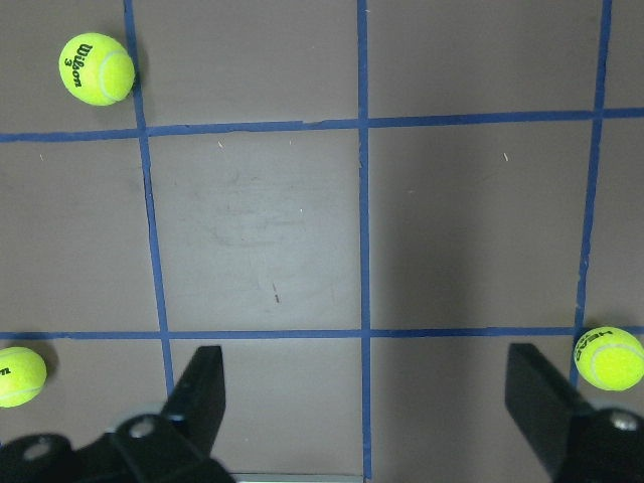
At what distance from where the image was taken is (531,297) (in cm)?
52.9

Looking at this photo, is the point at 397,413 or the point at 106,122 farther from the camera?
the point at 397,413

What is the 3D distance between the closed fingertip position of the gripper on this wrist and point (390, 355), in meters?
0.41

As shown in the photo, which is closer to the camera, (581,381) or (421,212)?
(421,212)

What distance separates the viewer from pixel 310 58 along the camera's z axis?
19.08 inches

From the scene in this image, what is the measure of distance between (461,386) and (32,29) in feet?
2.02

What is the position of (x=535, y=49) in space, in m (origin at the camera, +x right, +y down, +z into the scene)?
(0.206, -0.190, 0.470)

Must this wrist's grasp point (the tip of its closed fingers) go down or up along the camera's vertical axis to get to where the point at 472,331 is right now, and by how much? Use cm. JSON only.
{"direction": "down", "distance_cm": 6.7}

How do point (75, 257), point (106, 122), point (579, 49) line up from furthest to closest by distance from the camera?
point (75, 257), point (106, 122), point (579, 49)

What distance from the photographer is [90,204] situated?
53.3cm

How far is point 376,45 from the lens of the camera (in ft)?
1.57

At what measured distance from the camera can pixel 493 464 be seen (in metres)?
0.58

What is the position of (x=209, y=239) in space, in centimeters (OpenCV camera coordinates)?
(-13.7, 0.0, 53.5)

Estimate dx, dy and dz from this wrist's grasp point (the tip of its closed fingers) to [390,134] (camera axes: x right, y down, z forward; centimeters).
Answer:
(5.3, -15.0, 33.8)

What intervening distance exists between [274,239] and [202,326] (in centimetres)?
13.9

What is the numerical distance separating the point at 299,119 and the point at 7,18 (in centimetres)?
32.4

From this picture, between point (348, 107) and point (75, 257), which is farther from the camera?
point (75, 257)

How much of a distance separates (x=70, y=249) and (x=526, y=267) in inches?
20.46

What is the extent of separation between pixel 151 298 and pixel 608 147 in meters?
0.53

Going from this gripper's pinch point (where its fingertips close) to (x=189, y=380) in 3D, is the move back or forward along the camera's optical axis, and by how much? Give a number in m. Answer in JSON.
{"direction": "back", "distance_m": 0.039}

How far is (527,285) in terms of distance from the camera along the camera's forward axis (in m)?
0.53

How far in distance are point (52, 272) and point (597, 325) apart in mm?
632

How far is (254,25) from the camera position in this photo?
480 millimetres

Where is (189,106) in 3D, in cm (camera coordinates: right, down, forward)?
(-15.0, -14.3, 50.2)

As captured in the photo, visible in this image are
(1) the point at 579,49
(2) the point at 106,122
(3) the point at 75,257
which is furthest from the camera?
(3) the point at 75,257

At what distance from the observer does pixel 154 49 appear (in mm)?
491

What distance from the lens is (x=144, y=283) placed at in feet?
1.81
